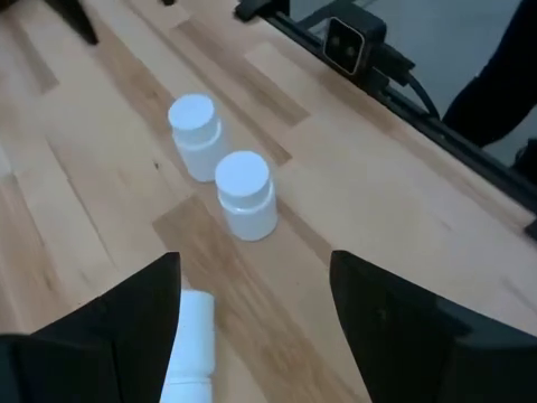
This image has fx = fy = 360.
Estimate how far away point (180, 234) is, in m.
0.302
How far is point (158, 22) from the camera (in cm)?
44.2
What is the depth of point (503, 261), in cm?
25.1
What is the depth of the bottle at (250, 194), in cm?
24.0
